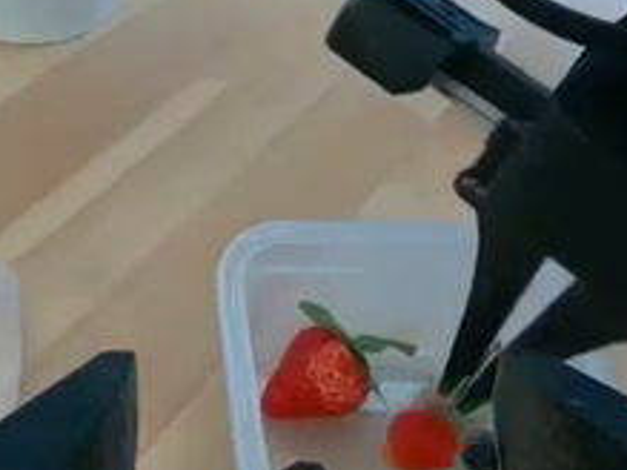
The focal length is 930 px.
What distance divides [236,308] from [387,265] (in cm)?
5.7

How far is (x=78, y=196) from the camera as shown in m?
0.357

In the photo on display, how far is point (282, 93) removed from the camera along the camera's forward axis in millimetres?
433

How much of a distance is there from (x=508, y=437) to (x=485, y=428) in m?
0.232

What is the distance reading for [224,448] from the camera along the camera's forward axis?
1.013 feet

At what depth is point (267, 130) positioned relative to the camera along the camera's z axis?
1.357 feet

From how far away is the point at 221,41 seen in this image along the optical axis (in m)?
0.445

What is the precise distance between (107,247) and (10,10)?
0.118 metres

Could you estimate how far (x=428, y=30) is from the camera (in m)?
0.256

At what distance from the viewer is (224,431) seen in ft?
1.026

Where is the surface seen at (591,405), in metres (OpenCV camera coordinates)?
(0.026, 0.016, 0.090)

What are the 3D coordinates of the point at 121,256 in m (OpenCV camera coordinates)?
(-0.073, 0.008, 0.345)

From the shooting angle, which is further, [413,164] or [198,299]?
[413,164]

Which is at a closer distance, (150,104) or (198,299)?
(198,299)

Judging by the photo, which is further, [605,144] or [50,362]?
[50,362]

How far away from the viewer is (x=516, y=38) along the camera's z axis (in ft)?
1.705

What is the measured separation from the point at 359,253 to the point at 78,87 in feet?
0.529

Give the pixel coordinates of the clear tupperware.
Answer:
(247,285)
